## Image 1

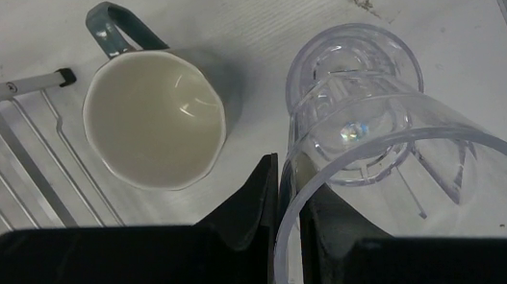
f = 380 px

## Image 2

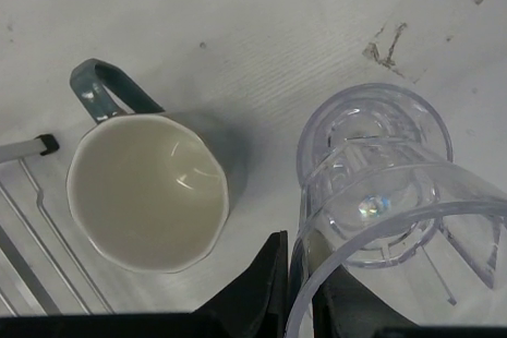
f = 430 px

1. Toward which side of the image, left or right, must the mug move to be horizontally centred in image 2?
right
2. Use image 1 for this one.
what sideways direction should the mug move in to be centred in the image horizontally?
right
